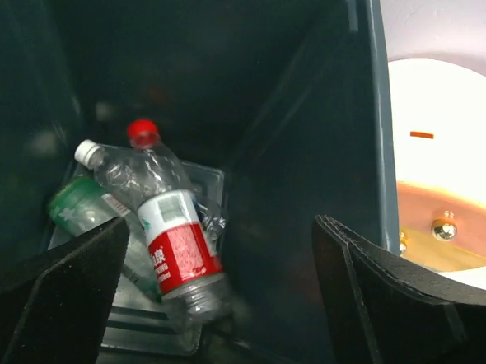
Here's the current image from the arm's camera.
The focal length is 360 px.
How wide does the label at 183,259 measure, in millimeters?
Around 57mm
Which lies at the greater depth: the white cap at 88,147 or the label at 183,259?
The white cap
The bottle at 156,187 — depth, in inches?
Around 15.2in
